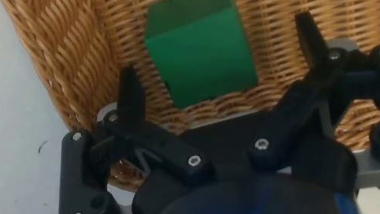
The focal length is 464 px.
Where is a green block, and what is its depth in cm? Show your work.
Location: (200, 43)
Edges: (152, 60), (244, 29)
Span in the image = √((244 − 152)² + (60 − 29)²) = 97 px
True span ≈ 5.2 cm
Distance = focal length × true span / span in the image = 464 × 5.2 / 97 = 24.9 cm
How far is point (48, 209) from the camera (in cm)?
42.9
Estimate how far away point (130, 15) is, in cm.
29.7
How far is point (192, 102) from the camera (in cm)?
27.1
